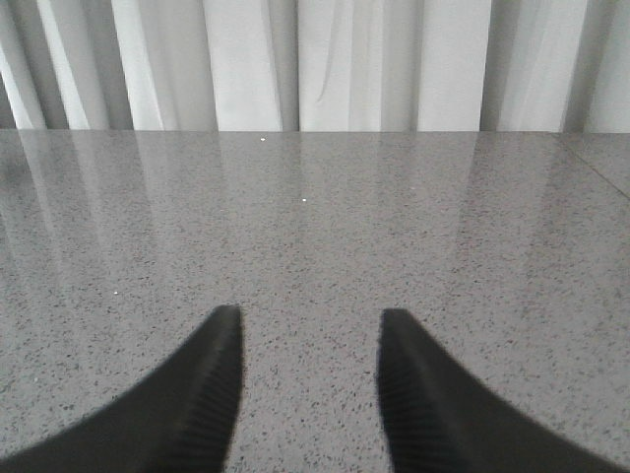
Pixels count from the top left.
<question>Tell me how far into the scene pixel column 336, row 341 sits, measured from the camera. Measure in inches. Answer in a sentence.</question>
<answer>The depth of pixel column 336, row 341 is 13.7 inches.</answer>
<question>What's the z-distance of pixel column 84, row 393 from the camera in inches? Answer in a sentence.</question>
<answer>Pixel column 84, row 393 lies at roughly 12.2 inches from the camera.</answer>
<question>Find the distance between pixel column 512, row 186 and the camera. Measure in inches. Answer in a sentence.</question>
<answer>From the viewpoint of this photo, pixel column 512, row 186 is 22.7 inches away.</answer>
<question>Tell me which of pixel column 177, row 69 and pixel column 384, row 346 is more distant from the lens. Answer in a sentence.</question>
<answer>Of the two, pixel column 177, row 69 and pixel column 384, row 346, the farther is pixel column 177, row 69.</answer>
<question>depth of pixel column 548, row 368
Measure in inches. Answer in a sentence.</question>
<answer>The distance between the lens and pixel column 548, row 368 is 12.8 inches.</answer>
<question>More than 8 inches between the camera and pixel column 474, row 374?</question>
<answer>yes</answer>
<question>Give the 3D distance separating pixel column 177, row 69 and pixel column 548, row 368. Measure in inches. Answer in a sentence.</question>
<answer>distance from pixel column 177, row 69 to pixel column 548, row 368 is roughly 25.6 inches</answer>
